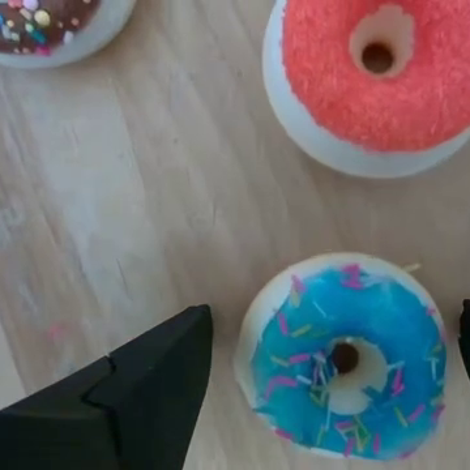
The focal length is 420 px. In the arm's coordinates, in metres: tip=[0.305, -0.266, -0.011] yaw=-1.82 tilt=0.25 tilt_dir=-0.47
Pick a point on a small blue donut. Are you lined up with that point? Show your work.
Small blue donut: at (345, 355)
Spot straight below the gripper: (332, 313)
Offset right in the picture ≈ 0.001 m
Offset up in the picture ≈ -0.006 m
Picture right, in the arm's axes = (cos(yaw), sin(yaw)) = (cos(-1.82), sin(-1.82)) = (-0.247, -0.969)
Picture up, in the arm's axes = (-sin(yaw), cos(yaw)) = (0.969, -0.247)
Move = offset right * picture right + offset up * picture up = 0.001 * (-0.247, -0.969) + (-0.006) * (0.969, -0.247) = (-0.006, 0.001) m
Target = tip + move = (0.305, -0.266) + (-0.006, 0.001) = (0.299, -0.265) m
Length of the move = sqrt((-0.006)^2 + 0.001^2) = 0.006 m
Lined up (within 0.02 m)? 0.006 < 0.02, so yes
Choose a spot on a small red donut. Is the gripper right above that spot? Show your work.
Small red donut: at (385, 72)
Spot straight below the gripper: (332, 313)
Offset right in the picture ≈ 0.008 m
Offset up in the picture ≈ 0.056 m
Picture right, in the arm's axes = (cos(yaw), sin(yaw)) = (cos(-1.82), sin(-1.82)) = (-0.247, -0.969)
Picture up, in the arm's axes = (-sin(yaw), cos(yaw)) = (0.969, -0.247)
Move = offset right * picture right + offset up * picture up = 0.008 * (-0.247, -0.969) + 0.056 * (0.969, -0.247) = (0.052, -0.022) m
Target = tip + move = (0.305, -0.266) + (0.052, -0.022) = (0.357, -0.288) m
Length of the move = sqrt(0.052^2 + (-0.022)^2) = 0.056 m
Lined up (within 0.02 m)? 0.056 >= 0.02, so no
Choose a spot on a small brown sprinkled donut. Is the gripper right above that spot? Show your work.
Small brown sprinkled donut: at (26, 20)
Spot straight below the gripper: (332, 313)
Offset right in the picture ≈ -0.064 m
Offset up in the picture ≈ 0.065 m
Picture right, in the arm's axes = (cos(yaw), sin(yaw)) = (cos(-1.82), sin(-1.82)) = (-0.247, -0.969)
Picture up, in the arm's axes = (-sin(yaw), cos(yaw)) = (0.969, -0.247)
Move = offset right * picture right + offset up * picture up = -0.064 * (-0.247, -0.969) + 0.065 * (0.969, -0.247) = (0.079, 0.046) m
Target = tip + move = (0.305, -0.266) + (0.079, 0.046) = (0.384, -0.220) m
Length of the move = sqrt(0.079^2 + 0.046^2) = 0.091 m
Lined up (within 0.02 m)? 0.091 >= 0.02, so no
